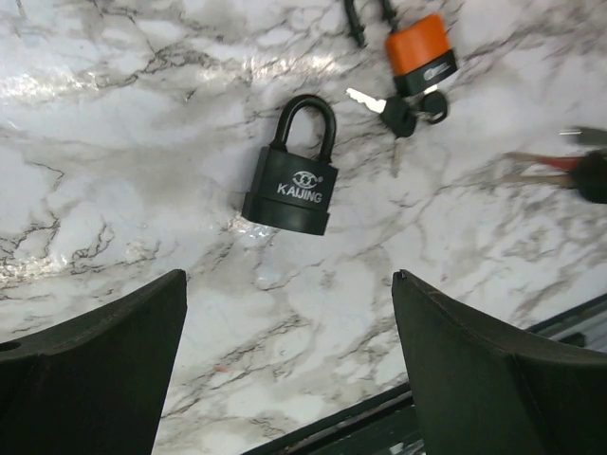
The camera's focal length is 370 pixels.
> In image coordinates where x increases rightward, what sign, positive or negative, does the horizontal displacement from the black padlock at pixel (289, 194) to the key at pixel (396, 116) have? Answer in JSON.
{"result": "positive"}
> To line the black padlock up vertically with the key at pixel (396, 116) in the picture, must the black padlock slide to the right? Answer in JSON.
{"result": "yes"}
